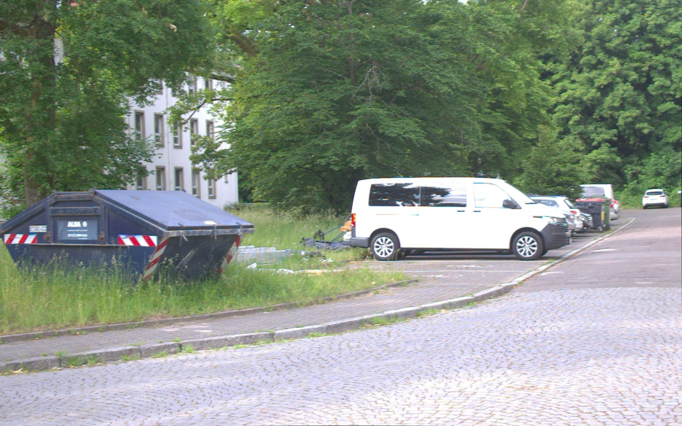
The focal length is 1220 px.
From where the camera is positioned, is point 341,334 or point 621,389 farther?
point 341,334

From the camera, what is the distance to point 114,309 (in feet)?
49.4

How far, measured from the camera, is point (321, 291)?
17699 millimetres

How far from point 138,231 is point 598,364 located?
301 inches

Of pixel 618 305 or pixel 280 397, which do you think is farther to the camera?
pixel 618 305

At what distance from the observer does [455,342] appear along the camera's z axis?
41.4 feet

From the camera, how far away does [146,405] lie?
913 centimetres

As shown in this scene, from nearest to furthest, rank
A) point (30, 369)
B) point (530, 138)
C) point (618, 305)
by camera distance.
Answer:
point (30, 369) < point (618, 305) < point (530, 138)

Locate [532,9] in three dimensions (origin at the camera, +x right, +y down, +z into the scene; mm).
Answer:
(9133, -9354, 57471)

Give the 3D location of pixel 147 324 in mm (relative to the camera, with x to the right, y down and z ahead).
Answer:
(-2347, 1408, 14938)

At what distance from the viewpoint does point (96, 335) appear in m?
14.4

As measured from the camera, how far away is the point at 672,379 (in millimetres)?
9519

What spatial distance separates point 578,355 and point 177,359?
4176mm

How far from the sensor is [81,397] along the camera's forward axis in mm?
9682

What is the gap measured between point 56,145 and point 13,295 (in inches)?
697

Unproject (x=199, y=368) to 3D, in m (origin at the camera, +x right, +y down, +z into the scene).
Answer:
(-1.30, 1.49, 11.43)

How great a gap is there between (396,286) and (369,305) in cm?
229

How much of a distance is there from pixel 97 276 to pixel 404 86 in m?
30.8

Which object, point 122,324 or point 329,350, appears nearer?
point 329,350

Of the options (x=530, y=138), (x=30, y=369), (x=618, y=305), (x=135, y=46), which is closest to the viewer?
(x=30, y=369)

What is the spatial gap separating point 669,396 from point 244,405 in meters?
3.09

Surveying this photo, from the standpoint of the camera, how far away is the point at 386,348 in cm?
1220

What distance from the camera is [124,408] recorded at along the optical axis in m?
9.04
